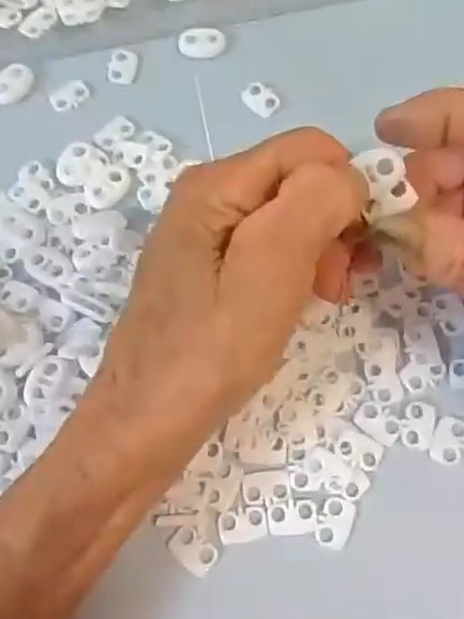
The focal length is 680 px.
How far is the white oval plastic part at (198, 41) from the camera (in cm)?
32.3
